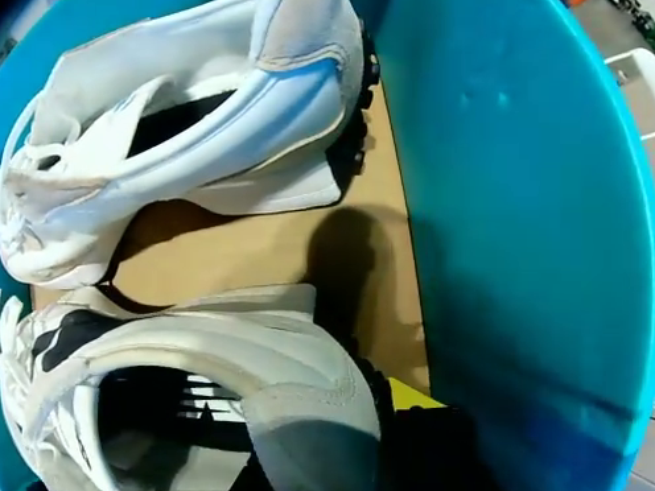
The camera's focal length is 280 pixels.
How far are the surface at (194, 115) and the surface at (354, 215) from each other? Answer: approx. 0.107 m
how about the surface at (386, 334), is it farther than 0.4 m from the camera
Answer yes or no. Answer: no
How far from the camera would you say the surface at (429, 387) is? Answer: approx. 0.148 m
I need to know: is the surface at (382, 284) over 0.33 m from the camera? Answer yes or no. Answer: no
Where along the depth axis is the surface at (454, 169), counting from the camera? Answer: approx. 0.099 m
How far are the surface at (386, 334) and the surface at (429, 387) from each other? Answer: approx. 0.047 m
